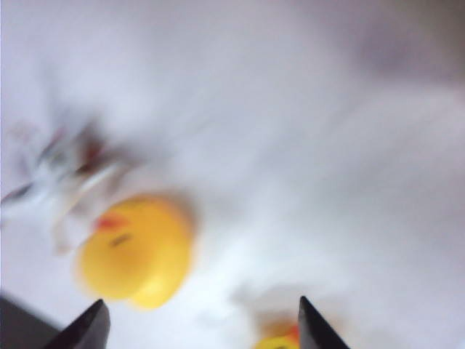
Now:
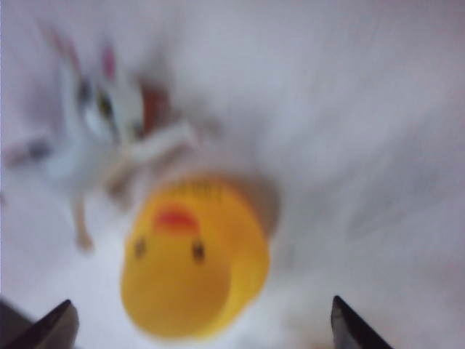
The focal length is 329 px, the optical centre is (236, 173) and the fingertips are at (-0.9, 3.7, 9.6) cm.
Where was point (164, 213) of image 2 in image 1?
[104, 220]
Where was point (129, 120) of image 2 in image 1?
[69, 169]
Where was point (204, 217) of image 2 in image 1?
[133, 219]
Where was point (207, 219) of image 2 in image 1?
[135, 220]
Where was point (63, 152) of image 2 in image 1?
[34, 192]
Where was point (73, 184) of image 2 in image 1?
[43, 210]
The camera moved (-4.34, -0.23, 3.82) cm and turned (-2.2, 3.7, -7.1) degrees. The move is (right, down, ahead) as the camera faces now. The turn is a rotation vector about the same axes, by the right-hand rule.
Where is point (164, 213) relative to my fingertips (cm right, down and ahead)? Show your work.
Same point in image 1: (104, 220)
Lens distortion: small
Without the rotation = (104, 220) rotated by (2.2, -3.7, 7.1) degrees = (75, 190)
Shift in x = 75 − 164 = -89 px
Pixels from centre = 75 − 236 = -161 px
Depth = (focal length × move right − pixels from centre × move ahead) / shift = (329 × (-4.34) − (-161) × 3.82) / (-89) = (-1427.86 − (-615.02)) / (-89) = -812.84 / (-89) = 9.1 cm
Right of the camera = (x − centre x) × depth / focal length = (164 − 236) × 9.1 / 329 = -2.0 cm
Down from the camera = (y − centre y) × depth / focal length = (213 − 173) × 9.1 / 329 = 1.1 cm
From the fingertips = (right, down, depth) − fingertips = (-2.0, 1.1, 9.1) − (-0.9, 3.7, 9.6) = (-1.1, -2.6, -0.5) cm
Between the fingers? no
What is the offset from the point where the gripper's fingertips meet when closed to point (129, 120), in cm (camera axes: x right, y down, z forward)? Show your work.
Same point in image 1: (69, 169)
Lens distortion: small
Without the rotation = (69, 169) rotated by (2.2, -3.7, 7.1) degrees = (44, 133)
Shift in x = 44 − 129 = -85 px
Pixels from centre = 44 − 236 = -192 px
Depth = (focal length × move right − pixels from centre × move ahead) / shift = (329 × (-4.34) − (-192) × 3.82) / (-85) = (-1427.86 − (-733.44)) / (-85) = -694.42 / (-85) = 8.2 cm
Right of the camera = (x − centre x) × depth / focal length = (129 − 236) × 8.2 / 329 = -2.7 cm
Down from the camera = (y − centre y) × depth / focal length = (120 − 173) × 8.2 / 329 = -1.3 cm
From the fingertips = (right, down, depth) − fingertips = (-2.7, -1.3, 8.2) − (-0.9, 3.7, 9.6) = (-1.8, -5.0, -1.4) cm
Between the fingers? no
